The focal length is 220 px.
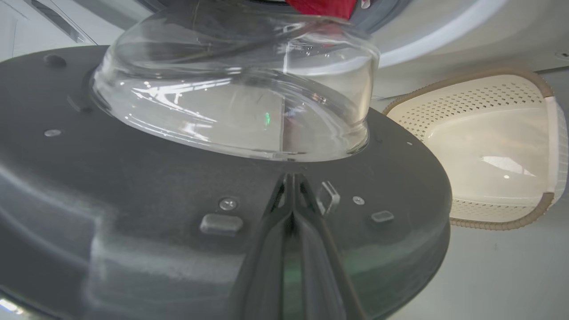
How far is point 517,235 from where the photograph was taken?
1.160 feet

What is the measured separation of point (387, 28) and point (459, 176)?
0.330 m

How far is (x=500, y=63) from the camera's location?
0.922 feet

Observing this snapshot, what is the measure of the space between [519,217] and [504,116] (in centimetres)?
17.0

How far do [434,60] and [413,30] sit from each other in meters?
0.063

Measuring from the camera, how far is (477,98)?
335 mm

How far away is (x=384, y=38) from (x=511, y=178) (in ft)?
1.077

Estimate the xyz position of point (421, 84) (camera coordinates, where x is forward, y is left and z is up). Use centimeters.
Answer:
(42.7, -26.9, 17.9)

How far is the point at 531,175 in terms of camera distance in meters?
0.346

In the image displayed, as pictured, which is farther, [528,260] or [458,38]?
[528,260]

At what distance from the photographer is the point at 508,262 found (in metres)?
0.359

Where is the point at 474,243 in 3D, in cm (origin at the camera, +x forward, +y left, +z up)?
(41.5, -36.7, -13.3)

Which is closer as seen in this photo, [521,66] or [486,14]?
[486,14]

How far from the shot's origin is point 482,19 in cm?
22.4

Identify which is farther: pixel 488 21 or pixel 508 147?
pixel 508 147

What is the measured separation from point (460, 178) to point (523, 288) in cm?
21.0

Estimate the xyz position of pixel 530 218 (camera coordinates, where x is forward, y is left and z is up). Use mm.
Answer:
(327, -386, -69)

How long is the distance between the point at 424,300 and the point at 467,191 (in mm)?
259

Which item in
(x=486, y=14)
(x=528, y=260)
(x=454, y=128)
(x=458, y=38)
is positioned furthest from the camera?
(x=454, y=128)

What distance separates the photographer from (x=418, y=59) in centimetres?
32.9

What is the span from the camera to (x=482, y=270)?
0.393m

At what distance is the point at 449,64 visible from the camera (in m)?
0.325

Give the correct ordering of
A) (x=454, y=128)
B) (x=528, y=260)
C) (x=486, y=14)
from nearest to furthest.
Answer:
(x=486, y=14), (x=528, y=260), (x=454, y=128)
